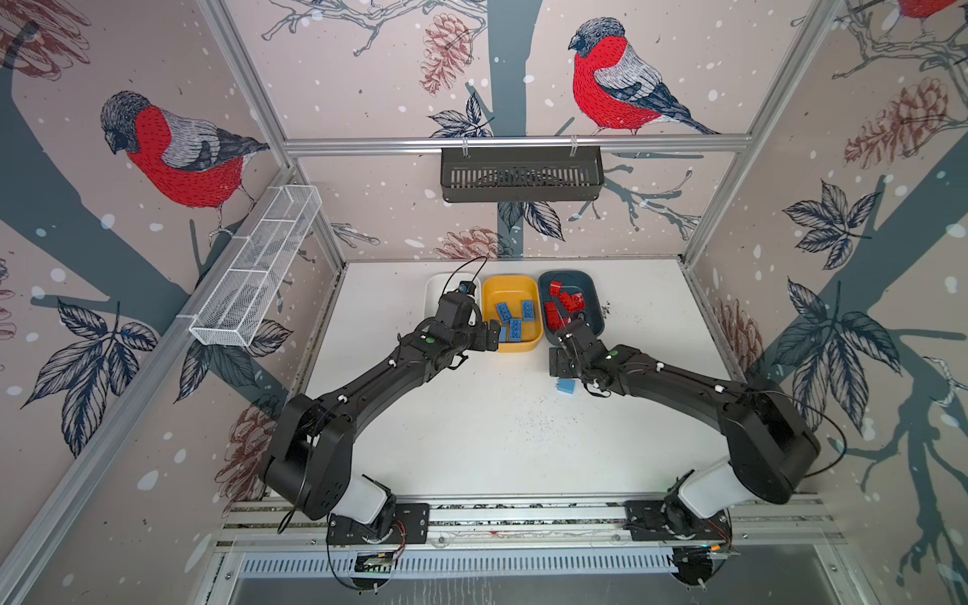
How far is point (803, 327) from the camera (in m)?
0.793
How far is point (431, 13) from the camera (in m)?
0.769
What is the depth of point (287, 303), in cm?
98.8
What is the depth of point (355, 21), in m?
0.770
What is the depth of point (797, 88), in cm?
82.5
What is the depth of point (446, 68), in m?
0.844
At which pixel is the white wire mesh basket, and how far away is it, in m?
(230, 316), 0.707 m
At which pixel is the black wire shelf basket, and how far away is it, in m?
(493, 175), 1.081 m
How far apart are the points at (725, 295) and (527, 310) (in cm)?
58.5
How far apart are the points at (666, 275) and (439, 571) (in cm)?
102.0
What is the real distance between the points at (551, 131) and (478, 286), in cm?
46.7
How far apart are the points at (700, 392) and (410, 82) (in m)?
0.876
